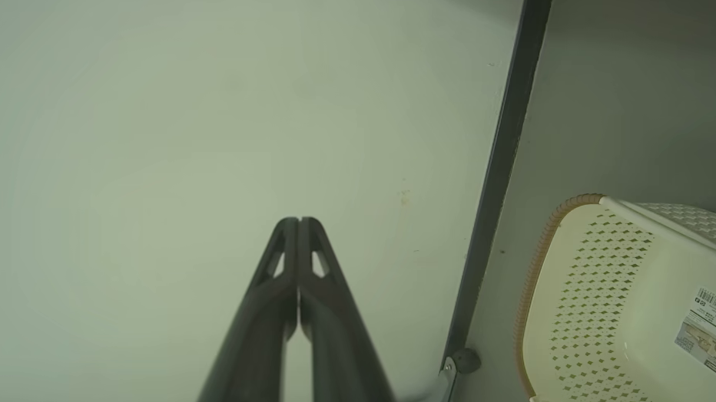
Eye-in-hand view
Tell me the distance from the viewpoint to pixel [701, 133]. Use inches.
17.5 inches
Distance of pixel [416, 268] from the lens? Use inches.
32.5 inches
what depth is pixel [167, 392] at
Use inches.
31.8 inches
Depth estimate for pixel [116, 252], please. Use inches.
24.5 inches
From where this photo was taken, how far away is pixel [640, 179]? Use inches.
20.4 inches
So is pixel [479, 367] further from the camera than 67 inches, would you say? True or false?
false
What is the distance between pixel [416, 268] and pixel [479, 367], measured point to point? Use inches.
12.4 inches
